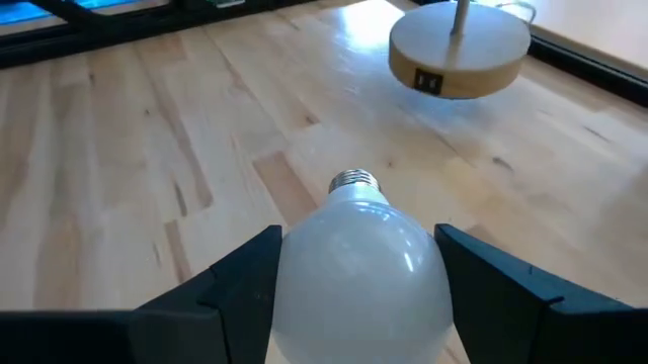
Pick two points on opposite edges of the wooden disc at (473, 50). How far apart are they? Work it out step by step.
True size ≈ 12.3 cm
Edge pixels: (390, 47), (525, 53)
Apparent size = √((525 − 390)² + (53 − 47)²) = 135 px
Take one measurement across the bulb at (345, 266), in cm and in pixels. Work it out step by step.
True size ≈ 4.6 cm
Edge pixels: (279, 266), (443, 266)
Apparent size = 443 − 279 = 164 px
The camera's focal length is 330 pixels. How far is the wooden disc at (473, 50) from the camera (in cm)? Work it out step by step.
Distance from the camera = focal length × true size / apparent size = 330 × 12.3 / 135 = 30.1 cm
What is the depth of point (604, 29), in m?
0.513
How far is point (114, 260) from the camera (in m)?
0.240
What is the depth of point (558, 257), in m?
0.233
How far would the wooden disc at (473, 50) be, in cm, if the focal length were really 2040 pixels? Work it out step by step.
Distance from the camera = focal length × true size / apparent size = 2040 × 12.3 / 135 = 185.9 cm
